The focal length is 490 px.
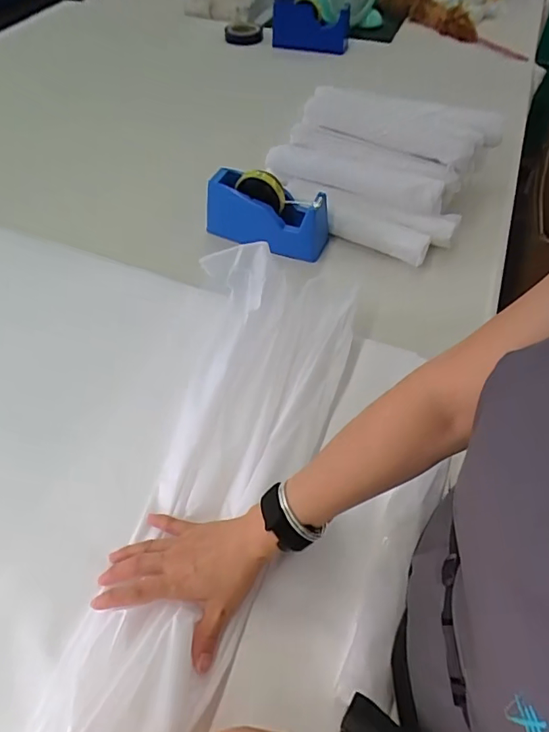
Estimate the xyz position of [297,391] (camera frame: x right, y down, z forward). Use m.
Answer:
(0.028, 0.031, 0.585)

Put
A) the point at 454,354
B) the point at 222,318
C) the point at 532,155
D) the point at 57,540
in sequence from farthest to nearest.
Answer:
1. the point at 532,155
2. the point at 222,318
3. the point at 57,540
4. the point at 454,354

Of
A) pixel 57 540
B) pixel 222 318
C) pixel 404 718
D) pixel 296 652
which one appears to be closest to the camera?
pixel 404 718

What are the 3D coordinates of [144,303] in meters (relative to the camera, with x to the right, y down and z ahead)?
(-0.188, -0.090, 0.705)

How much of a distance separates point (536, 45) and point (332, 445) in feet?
6.192

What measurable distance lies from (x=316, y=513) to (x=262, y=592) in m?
0.127

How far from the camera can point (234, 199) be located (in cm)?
71.5

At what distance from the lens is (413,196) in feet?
2.441

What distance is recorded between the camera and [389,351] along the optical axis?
653 millimetres

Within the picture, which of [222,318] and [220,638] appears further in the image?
[222,318]

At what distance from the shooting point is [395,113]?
2.358ft

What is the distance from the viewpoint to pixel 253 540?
429 mm

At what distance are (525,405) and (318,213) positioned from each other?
531 millimetres

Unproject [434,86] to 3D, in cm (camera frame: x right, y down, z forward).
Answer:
(33.8, -59.2, 102.9)

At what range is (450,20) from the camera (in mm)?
1203

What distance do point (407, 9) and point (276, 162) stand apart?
2.915 ft

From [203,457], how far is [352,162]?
0.495 meters

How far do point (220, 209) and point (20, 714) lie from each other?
2.092ft

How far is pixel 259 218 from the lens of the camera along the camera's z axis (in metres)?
0.723

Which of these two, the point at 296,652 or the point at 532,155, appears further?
the point at 532,155

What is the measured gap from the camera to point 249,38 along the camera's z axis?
0.905 m

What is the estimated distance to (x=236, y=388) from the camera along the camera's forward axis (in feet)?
2.023

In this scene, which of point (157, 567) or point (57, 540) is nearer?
point (157, 567)
